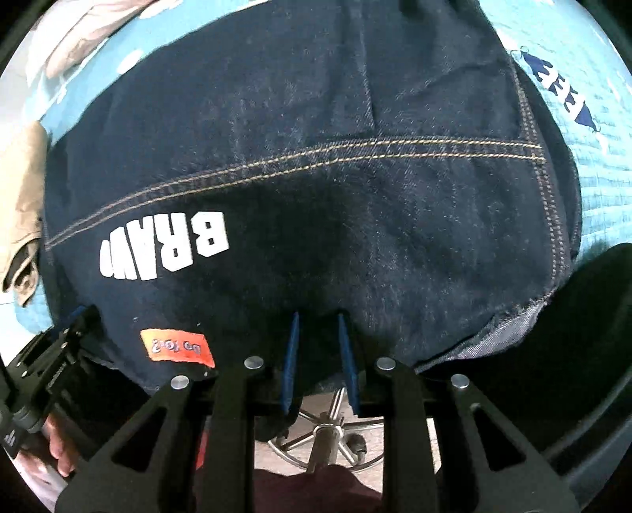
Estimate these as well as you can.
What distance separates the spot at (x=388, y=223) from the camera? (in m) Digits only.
0.115
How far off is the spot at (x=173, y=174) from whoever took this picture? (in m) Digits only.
0.122
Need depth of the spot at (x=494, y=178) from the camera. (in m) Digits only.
0.099
